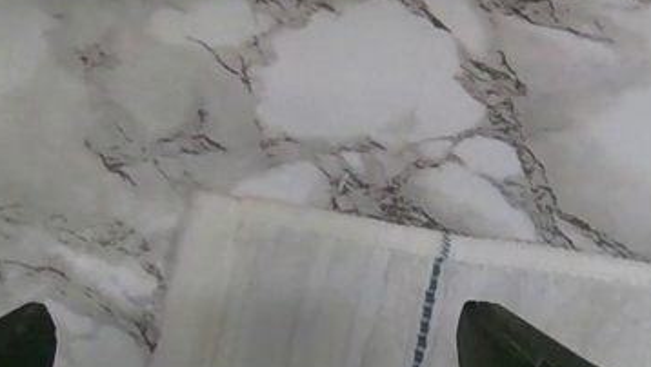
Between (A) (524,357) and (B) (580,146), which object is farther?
(B) (580,146)

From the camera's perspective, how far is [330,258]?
7.90 inches

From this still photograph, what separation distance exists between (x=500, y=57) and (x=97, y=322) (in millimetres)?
125

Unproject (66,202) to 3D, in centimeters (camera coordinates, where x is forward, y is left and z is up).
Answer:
(19.9, 6.6, -0.5)

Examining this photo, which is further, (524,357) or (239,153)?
(239,153)

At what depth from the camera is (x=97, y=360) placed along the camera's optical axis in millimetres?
193

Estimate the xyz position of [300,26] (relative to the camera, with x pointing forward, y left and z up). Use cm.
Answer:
(20.9, 0.7, 4.1)

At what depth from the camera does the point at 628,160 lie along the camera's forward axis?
20.9 cm

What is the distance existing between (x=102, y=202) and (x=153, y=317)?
32 millimetres

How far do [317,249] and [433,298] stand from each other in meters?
0.032

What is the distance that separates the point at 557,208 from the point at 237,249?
0.273ft

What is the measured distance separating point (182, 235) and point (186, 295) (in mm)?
15

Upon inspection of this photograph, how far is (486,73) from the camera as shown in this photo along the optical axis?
21.1 cm

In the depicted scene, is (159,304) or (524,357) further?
(159,304)

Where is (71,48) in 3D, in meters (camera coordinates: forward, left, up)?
(0.205, 0.066, 0.035)

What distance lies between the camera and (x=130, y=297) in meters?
0.196

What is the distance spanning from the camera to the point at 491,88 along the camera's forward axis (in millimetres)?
210

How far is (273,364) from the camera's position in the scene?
0.196 metres

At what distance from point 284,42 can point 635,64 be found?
0.093 meters

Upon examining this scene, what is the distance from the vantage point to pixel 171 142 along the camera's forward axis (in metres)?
0.203

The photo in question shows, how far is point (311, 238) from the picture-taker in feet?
0.660
